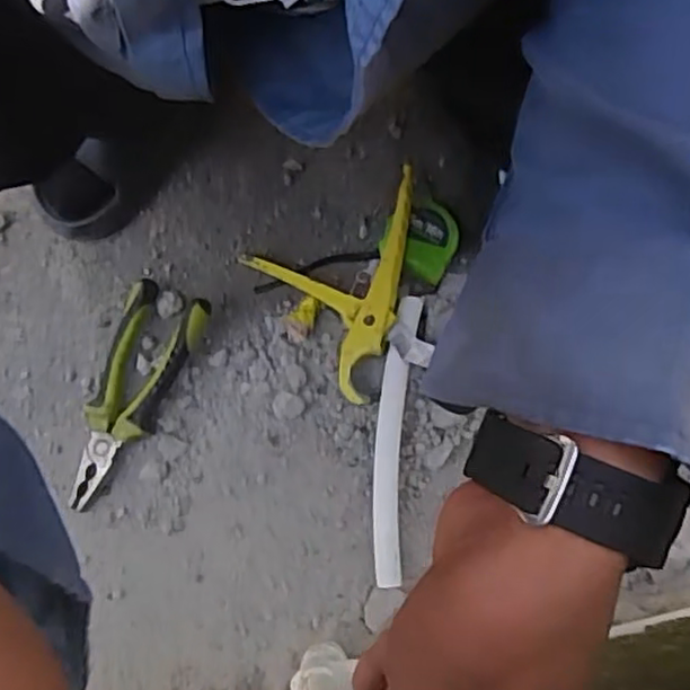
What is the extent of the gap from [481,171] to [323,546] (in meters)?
0.362

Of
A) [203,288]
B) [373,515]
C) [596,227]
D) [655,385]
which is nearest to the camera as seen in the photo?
[655,385]

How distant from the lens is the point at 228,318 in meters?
0.656

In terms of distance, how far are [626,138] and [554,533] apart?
121mm

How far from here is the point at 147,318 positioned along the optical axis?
2.128ft

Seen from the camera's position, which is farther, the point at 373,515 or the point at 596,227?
the point at 373,515

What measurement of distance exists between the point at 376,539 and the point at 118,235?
35.7 centimetres

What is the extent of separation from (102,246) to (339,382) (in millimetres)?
257

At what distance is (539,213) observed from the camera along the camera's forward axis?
250mm

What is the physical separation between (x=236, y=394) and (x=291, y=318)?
8.1 cm

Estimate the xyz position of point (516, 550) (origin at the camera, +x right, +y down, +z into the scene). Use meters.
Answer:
(0.049, 0.058, 0.209)

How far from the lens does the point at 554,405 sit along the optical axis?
0.218 meters

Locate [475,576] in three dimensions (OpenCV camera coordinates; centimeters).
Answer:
(3.7, 6.7, 21.2)

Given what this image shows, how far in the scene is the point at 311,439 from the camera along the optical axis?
624mm

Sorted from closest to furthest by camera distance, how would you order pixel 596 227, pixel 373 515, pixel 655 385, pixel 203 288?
pixel 655 385
pixel 596 227
pixel 373 515
pixel 203 288

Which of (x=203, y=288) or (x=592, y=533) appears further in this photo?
(x=203, y=288)

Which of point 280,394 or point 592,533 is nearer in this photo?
point 592,533

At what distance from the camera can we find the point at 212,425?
629mm

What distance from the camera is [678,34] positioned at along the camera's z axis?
0.228m

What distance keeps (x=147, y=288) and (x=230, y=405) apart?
123mm

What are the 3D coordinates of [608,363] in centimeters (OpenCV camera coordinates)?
(7.5, 0.5, 20.9)

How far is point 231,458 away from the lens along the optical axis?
0.617 metres

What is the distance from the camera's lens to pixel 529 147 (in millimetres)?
271
